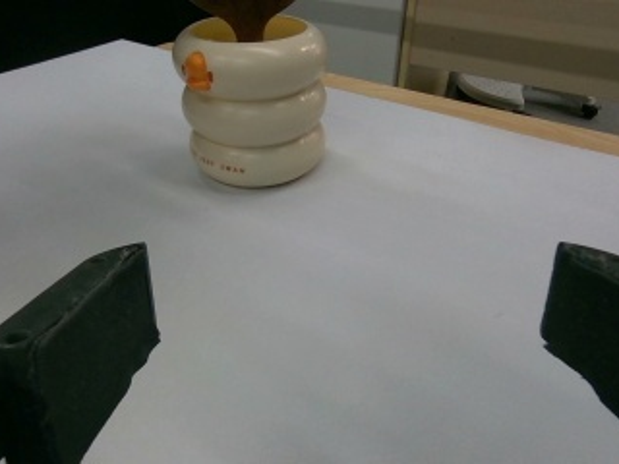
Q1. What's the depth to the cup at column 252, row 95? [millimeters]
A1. 257

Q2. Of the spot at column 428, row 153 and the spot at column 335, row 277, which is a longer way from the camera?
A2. spot at column 428, row 153

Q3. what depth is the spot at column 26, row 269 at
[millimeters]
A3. 240

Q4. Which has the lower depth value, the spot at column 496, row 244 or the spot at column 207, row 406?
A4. spot at column 207, row 406

